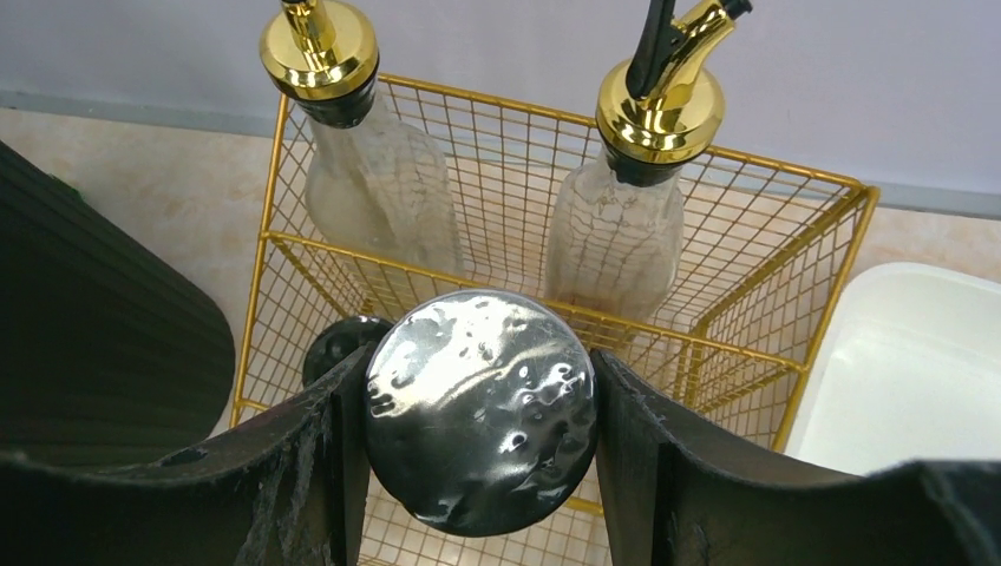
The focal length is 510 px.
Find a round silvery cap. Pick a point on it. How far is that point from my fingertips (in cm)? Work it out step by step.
Where the fingertips would meet: at (487, 357), depth ≈ 14.9 cm
Round silvery cap: at (481, 403), depth ≈ 11.4 cm
Forward = object depth - fingertip depth = 11.4 - 14.9 = -3.5 cm
Right of the fingertips ≈ 0.0 cm
Down from the fingertips ≈ 0.6 cm
Distance = √(forward² + right² + down²) = √((-3.5)² + 0.0² + 0.6²) = 3.6 cm
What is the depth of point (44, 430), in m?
0.256
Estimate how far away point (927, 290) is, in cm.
36.2
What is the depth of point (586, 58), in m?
0.406
